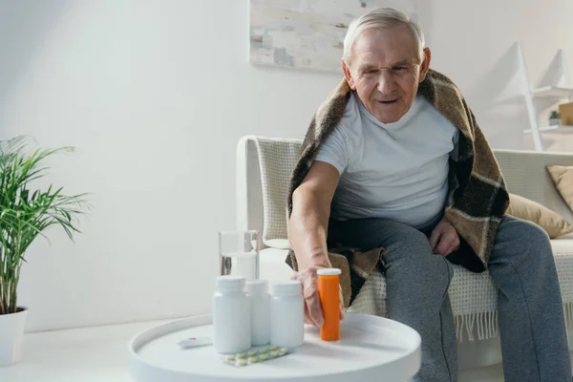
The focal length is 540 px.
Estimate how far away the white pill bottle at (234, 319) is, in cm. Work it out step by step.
Opposite edges: (231, 275), (231, 354)
Real span: about 10.4 cm
Span in the image = 354 - 275 = 79 px
Depth = focal length * real span / span in the image = 540 * 10.4 / 79 = 71.1 cm
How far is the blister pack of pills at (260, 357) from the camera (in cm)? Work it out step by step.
Opposite edges: (225, 363), (286, 348)
Real span: about 7.8 cm
Span in the image = sqrt((286 - 225)^2 + (363 - 348)^2) = 63 px
Depth = focal length * real span / span in the image = 540 * 7.8 / 63 = 66.9 cm
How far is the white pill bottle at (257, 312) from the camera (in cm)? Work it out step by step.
Opposite edges: (256, 279), (262, 345)
Real span: about 9.3 cm
Span in the image = sqrt((262 - 256)^2 + (345 - 279)^2) = 66 px
Depth = focal length * real span / span in the image = 540 * 9.3 / 66 = 76.1 cm
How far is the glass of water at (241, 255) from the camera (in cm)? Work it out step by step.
Opposite edges: (246, 230), (247, 280)
Real span: about 8.9 cm
Span in the image = sqrt((247 - 246)^2 + (280 - 230)^2) = 50 px
Depth = focal length * real span / span in the image = 540 * 8.9 / 50 = 96.1 cm
